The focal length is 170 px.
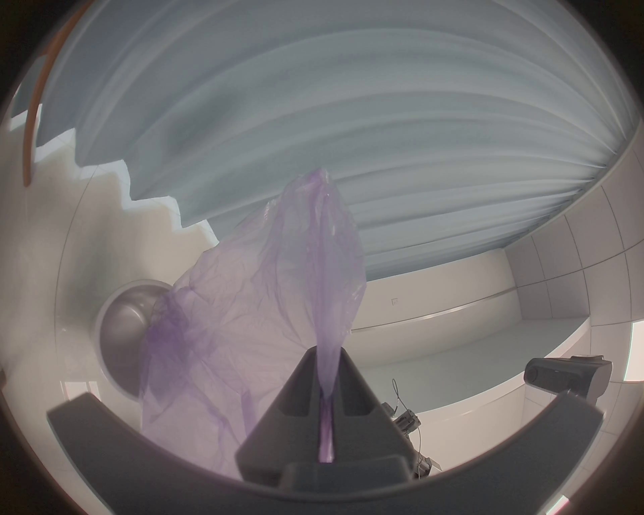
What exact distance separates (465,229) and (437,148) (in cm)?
82.6

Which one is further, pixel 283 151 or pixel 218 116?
pixel 283 151

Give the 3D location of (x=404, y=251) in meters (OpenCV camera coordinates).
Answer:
(0.569, -0.050, 1.131)

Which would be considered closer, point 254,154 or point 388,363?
point 254,154

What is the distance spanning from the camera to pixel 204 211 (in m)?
0.47

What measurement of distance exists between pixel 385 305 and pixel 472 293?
119.6 cm

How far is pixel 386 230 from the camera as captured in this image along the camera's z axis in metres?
0.81

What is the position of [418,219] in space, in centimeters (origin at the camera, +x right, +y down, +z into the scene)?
(44.5, -18.2, 73.4)

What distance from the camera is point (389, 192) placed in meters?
0.56

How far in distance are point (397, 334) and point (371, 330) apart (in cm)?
33.9

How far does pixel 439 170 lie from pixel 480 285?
88.66 inches

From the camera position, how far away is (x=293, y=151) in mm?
398

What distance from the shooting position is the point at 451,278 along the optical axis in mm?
1881

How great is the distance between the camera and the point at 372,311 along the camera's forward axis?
206.6cm

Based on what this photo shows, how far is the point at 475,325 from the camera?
1.74 metres

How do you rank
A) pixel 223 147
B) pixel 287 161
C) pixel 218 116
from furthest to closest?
1. pixel 287 161
2. pixel 223 147
3. pixel 218 116

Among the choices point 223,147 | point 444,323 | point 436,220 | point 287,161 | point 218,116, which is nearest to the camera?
point 218,116

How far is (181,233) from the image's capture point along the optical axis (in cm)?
55.1

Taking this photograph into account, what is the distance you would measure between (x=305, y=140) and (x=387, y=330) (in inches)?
86.70

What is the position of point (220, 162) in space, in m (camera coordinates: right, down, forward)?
(-0.266, -0.253, 0.379)

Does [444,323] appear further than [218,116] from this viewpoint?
Yes

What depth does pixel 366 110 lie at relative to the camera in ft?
0.99

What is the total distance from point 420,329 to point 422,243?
1.45m
